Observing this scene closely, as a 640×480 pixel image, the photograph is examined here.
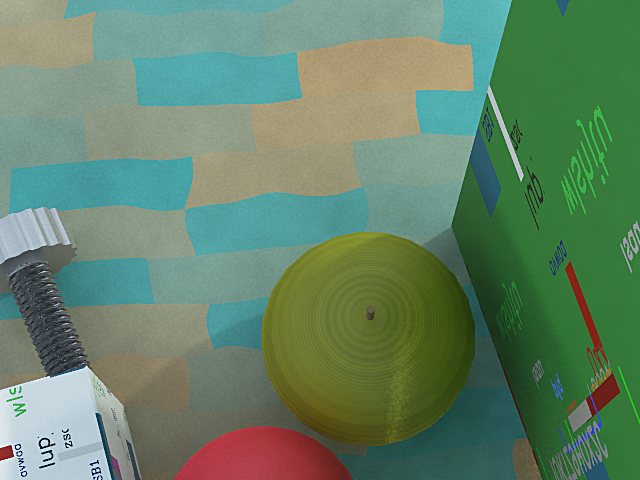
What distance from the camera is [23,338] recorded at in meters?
0.512

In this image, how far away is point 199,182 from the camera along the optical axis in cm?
52.8

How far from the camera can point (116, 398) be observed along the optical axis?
19.23 inches

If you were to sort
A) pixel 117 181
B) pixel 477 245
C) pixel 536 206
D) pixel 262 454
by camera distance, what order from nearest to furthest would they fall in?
pixel 536 206 < pixel 262 454 < pixel 477 245 < pixel 117 181

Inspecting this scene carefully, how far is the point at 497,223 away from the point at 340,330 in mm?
59

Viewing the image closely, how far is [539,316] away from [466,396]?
3.73 inches

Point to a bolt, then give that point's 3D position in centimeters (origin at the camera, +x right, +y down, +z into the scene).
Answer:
[34, 286], at (-9.9, 1.6, 49.2)

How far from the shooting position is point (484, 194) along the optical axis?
44.2 cm

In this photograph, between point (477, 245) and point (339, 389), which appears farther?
point (477, 245)

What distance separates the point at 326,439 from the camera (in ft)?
1.643

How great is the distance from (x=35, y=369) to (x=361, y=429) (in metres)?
0.129

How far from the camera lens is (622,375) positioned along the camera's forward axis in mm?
343

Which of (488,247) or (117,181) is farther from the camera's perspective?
(117,181)

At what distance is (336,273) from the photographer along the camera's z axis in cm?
45.3

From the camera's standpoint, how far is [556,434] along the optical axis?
17.54 inches

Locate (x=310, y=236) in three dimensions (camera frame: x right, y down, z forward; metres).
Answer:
(-0.004, -0.001, 0.521)

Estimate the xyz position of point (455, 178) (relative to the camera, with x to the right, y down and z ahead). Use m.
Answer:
(0.050, -0.023, 0.527)

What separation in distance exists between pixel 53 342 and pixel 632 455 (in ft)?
0.699
